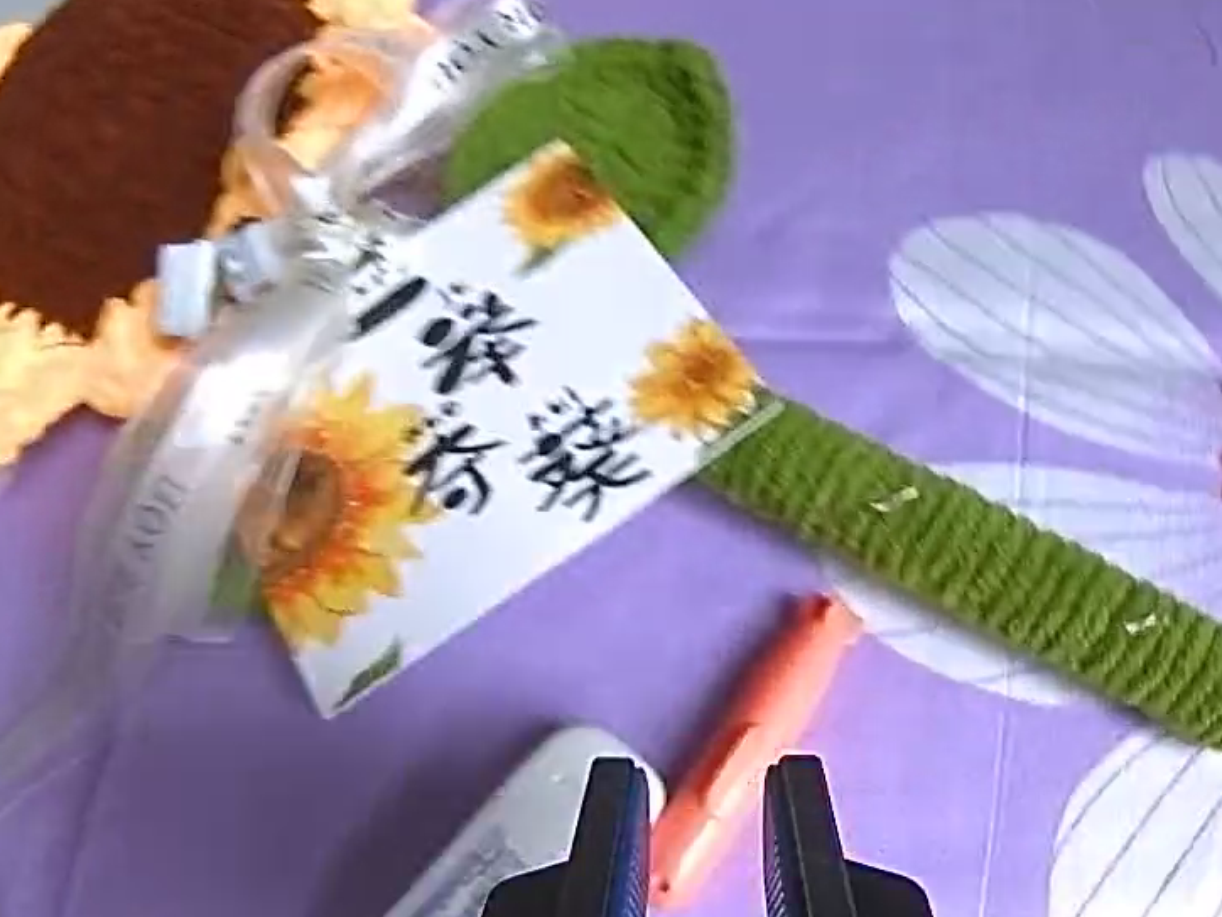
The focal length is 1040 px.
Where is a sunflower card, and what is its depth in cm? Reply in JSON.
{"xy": [529, 380], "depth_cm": 21.0}
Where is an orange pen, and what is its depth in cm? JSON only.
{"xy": [790, 678], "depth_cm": 19.1}
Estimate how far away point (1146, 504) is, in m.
0.207
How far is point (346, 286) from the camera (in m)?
0.207
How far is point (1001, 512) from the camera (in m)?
0.189
